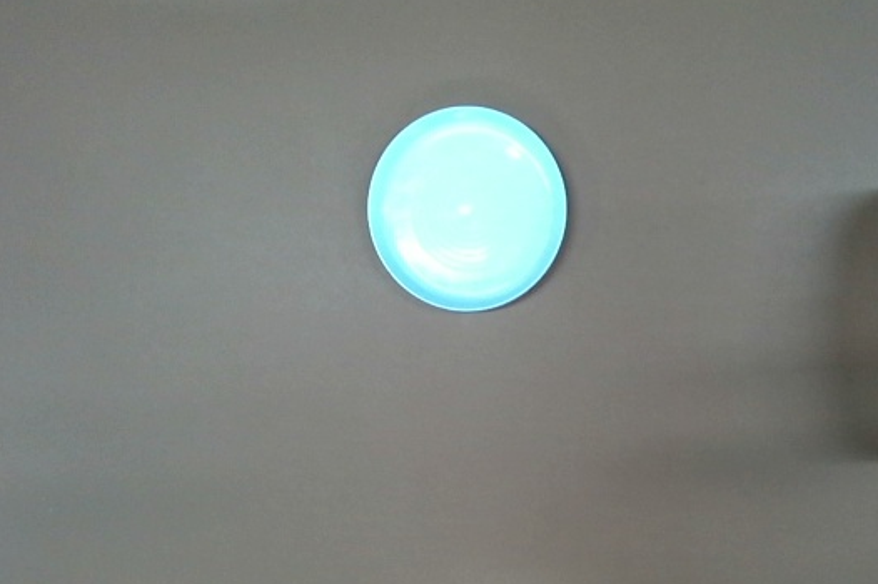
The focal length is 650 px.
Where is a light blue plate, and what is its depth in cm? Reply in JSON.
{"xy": [466, 196], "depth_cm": 60.6}
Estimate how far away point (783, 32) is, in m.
0.580
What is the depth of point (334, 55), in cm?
60.1
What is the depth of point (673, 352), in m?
0.623
